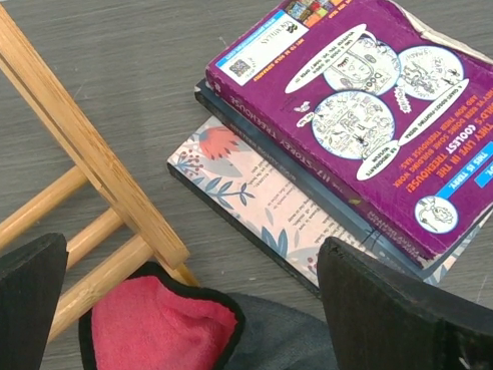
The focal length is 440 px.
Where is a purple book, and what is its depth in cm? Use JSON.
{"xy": [416, 125], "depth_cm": 27.1}
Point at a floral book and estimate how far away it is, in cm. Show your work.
Position in the image: (215, 163)
Endpoints: (247, 237), (292, 183)
Apparent size = √((292 - 247)² + (237 - 183)²) = 70 px
True size ≈ 5.0 cm
Depth = focal length × true size / apparent size = 440 × 5.0 / 70 = 31.4 cm
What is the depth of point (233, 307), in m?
0.254
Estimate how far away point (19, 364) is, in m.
0.112
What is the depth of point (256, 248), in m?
0.319
